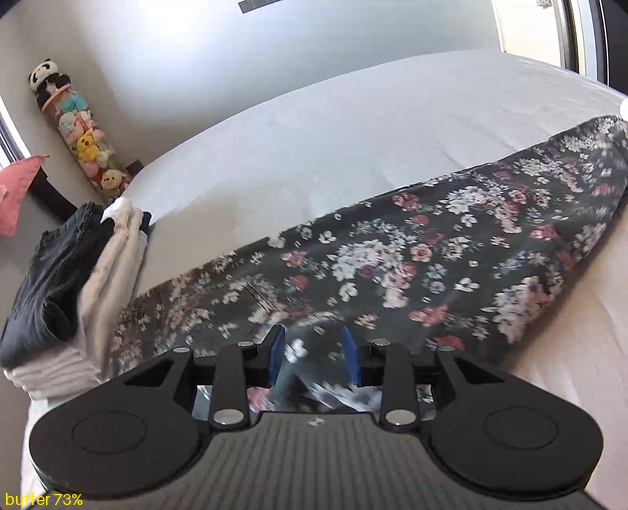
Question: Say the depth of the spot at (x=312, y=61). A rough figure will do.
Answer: around 1527 millimeters

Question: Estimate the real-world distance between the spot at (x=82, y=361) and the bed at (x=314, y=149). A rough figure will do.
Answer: around 501 millimeters

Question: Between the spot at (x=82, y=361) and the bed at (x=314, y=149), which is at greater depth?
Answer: the bed at (x=314, y=149)

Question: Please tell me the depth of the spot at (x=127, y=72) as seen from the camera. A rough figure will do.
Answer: around 1286 millimeters

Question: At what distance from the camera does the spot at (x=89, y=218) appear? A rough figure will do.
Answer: around 367 millimeters

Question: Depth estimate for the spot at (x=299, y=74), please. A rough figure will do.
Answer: around 1575 millimeters

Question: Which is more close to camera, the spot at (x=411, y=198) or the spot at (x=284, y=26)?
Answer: the spot at (x=411, y=198)

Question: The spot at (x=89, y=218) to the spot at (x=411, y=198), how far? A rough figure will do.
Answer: around 483 millimeters

